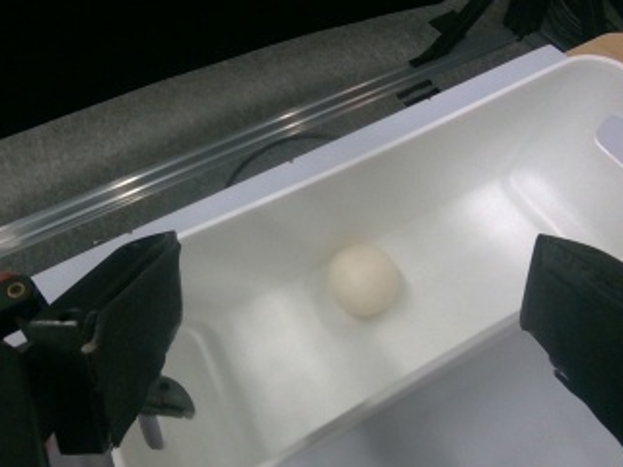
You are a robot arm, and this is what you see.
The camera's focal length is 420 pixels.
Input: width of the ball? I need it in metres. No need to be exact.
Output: 0.05 m
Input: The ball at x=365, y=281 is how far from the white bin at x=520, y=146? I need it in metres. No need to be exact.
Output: 0.13 m
